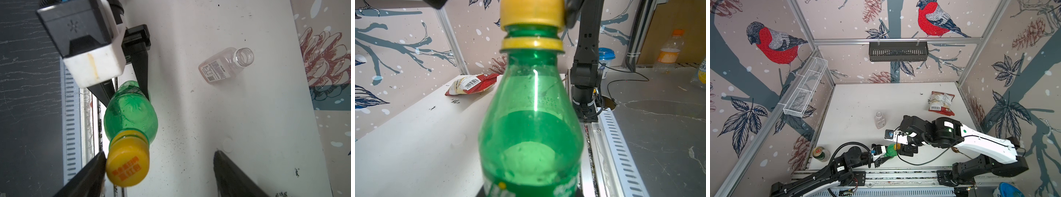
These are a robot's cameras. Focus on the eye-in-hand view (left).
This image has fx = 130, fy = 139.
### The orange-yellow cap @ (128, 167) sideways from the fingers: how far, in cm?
Left: 2.2 cm

